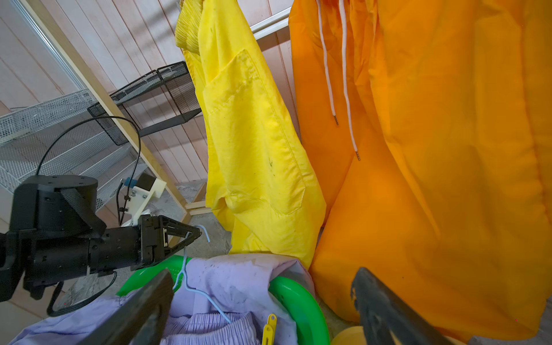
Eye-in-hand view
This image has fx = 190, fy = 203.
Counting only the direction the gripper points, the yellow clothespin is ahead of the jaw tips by 6.8 centimeters.
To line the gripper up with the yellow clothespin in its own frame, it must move 18.7 centimeters down.
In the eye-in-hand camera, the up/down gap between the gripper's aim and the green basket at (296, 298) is 16.6 centimeters down.
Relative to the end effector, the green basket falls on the right.
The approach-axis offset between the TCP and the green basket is 9.4 centimeters.
